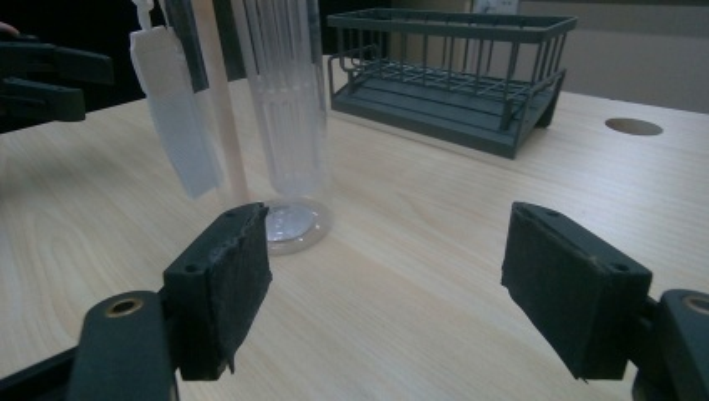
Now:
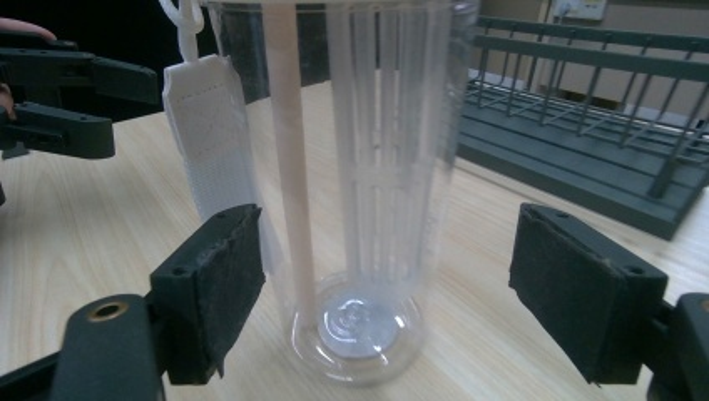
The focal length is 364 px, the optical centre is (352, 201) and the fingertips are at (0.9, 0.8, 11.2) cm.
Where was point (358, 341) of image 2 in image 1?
[284, 233]
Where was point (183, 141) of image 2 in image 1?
[146, 82]
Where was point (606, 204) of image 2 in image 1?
[475, 141]
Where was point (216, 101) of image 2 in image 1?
[166, 56]
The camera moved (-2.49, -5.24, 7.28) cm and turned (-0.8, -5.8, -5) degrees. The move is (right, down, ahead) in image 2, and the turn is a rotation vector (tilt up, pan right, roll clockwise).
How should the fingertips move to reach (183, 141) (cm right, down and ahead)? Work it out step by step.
In image 1: (146, 82)
Lens distortion: small
With the camera's turn undone = (146, 82) rotated by (0.8, 5.8, 5) degrees = (202, 67)
Parallax in y = 67 - 141 = -74 px
Pixels from centre = 67 - 201 = -134 px
Depth = (focal length · move down - pixels from centre · move ahead) / parallax = (364 · (-5.24) - (-134) · 7.28) / (-74) = (-1907.36 - (-975.52)) / (-74) = -931.84 / (-74) = 12.6 cm
Right of the camera = (x - centre x) · depth / focal length = (183 - 352) · 12.6 / 364 = -5.9 cm
Down from the camera = (y - centre y) · depth / focal length = (141 - 201) · 12.6 / 364 = -2.1 cm
Offset = (right, down, depth) - fingertips = (-5.9, -2.1, 12.6) - (0.9, 0.8, 11.2) = (-6.8, -2.9, 1.4) cm
Would closing now pinch that exact spot? no
